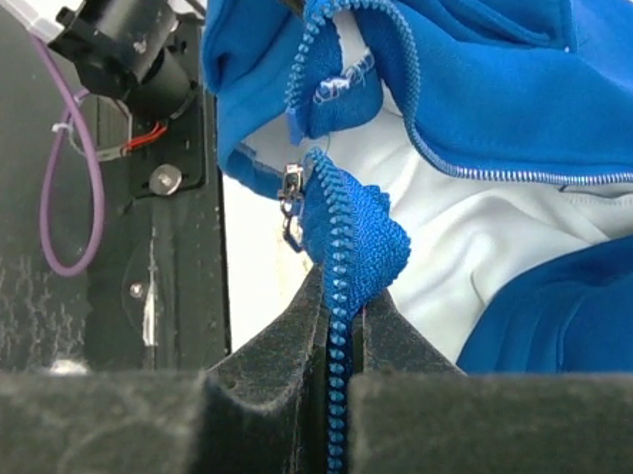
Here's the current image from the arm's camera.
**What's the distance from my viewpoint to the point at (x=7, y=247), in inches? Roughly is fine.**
22 inches

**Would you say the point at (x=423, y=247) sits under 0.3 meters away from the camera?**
no

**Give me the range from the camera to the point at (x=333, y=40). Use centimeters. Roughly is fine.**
13 centimeters

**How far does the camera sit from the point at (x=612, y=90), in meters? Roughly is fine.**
0.23 meters

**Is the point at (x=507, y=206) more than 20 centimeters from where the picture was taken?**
yes

